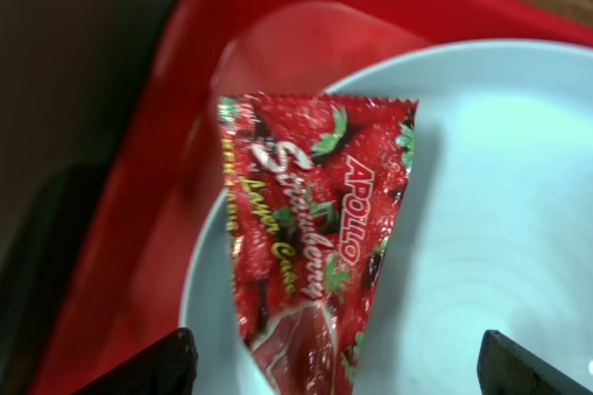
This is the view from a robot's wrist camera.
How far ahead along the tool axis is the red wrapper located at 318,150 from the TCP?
3.5 cm or so.
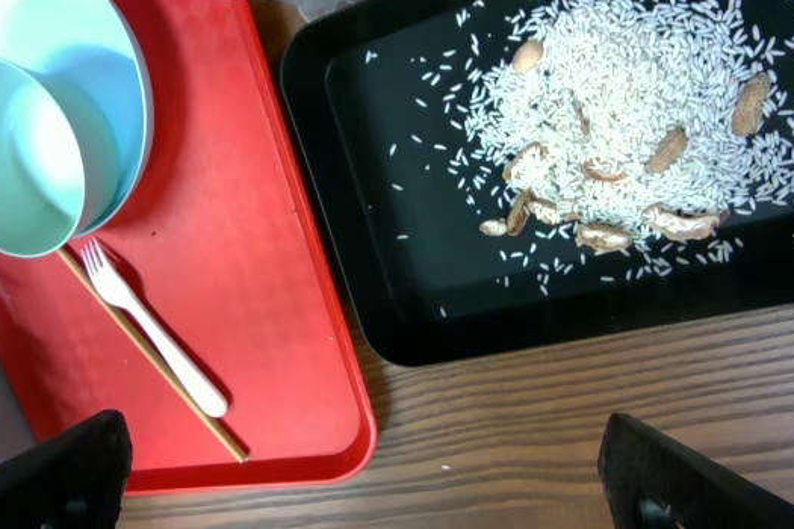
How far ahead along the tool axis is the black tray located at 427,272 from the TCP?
19.3 cm or so.
